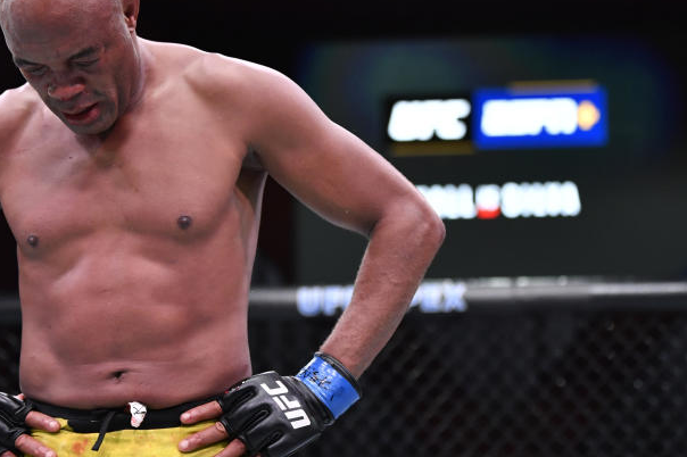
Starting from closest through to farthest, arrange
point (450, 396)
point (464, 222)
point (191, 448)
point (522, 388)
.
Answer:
point (191, 448) < point (450, 396) < point (522, 388) < point (464, 222)

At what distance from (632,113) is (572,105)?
305 mm

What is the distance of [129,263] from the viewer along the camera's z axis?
62.2 inches

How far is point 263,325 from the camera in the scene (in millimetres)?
4779

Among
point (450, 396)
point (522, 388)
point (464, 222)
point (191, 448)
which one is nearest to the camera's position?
point (191, 448)

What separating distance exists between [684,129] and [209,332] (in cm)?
462

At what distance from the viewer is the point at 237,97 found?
1650 millimetres

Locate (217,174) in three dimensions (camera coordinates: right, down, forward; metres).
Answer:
(-0.18, -0.08, 1.61)

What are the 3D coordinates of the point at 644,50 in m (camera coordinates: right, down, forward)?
(1.54, -0.91, 5.77)

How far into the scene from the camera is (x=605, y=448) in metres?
4.10

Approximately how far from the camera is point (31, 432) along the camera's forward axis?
63.7 inches

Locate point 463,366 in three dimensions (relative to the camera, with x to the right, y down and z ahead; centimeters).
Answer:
(50, 58, 469)

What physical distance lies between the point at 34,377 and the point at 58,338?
81 millimetres

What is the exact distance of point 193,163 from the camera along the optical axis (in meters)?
1.61

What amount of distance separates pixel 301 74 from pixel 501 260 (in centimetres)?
142

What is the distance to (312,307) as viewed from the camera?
2619mm

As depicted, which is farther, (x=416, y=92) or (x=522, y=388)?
(x=416, y=92)

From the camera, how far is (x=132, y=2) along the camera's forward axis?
161cm

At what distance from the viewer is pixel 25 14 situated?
1471 millimetres

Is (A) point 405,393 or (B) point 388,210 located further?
(A) point 405,393

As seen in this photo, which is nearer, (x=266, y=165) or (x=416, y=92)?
(x=266, y=165)

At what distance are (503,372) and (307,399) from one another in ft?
9.92

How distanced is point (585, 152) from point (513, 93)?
47 centimetres
